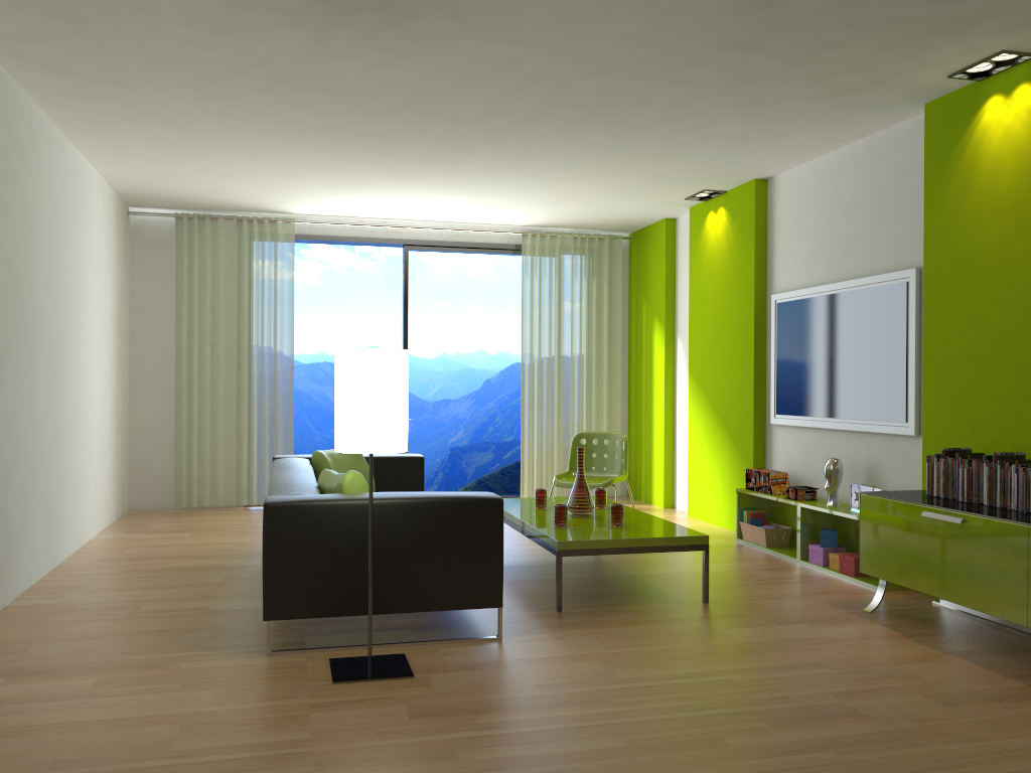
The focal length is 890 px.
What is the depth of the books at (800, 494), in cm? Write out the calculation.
Endpoints: (786, 493), (817, 493)
Physical size ≈ 19.9 cm
Size in the image = 817 - 786 = 31 px
Distance from the camera = focal length · physical size / size in the image = 890 · 19.9 / 31 = 571.3 cm
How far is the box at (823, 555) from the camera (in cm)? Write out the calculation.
Endpoints: (808, 547), (846, 551)
Physical size ≈ 23.4 cm
Size in the image = √((846 - 808)² + (551 - 547)²) = 38 px
Distance from the camera = focal length · physical size / size in the image = 890 · 23.4 / 38 = 548.1 cm
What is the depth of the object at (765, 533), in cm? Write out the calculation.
Endpoints: (738, 529), (791, 531)
Physical size ≈ 36.7 cm
Size in the image = √((791 - 738)² + (531 - 529)²) = 53 px
Distance from the camera = focal length · physical size / size in the image = 890 · 36.7 / 53 = 616.3 cm
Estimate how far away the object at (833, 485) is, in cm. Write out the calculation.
Endpoints: (833, 457), (833, 507)
Physical size ≈ 30.5 cm
Size in the image = 507 - 457 = 50 px
Distance from the camera = focal length · physical size / size in the image = 890 · 30.5 / 50 = 542.9 cm
